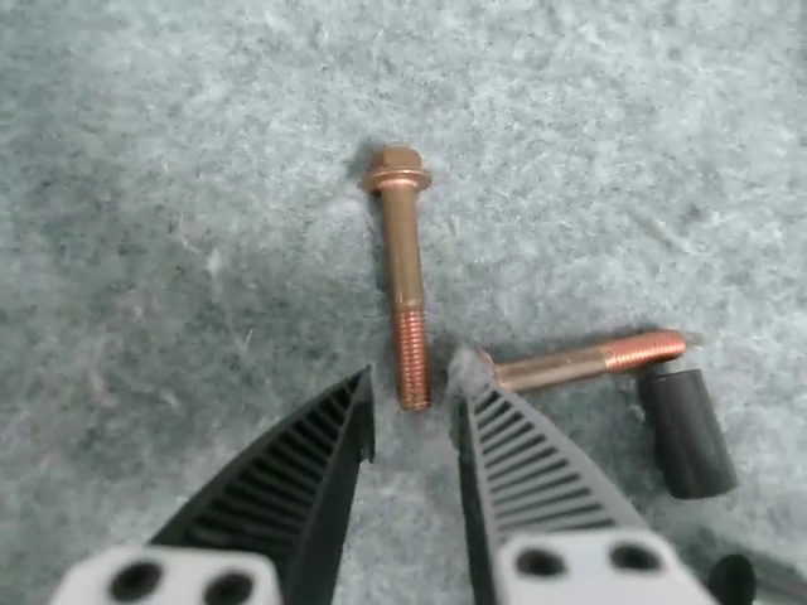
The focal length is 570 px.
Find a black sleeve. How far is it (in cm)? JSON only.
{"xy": [689, 432], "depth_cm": 16.1}
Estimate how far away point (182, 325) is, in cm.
15.5
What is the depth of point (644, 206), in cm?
18.9
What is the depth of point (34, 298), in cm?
15.1
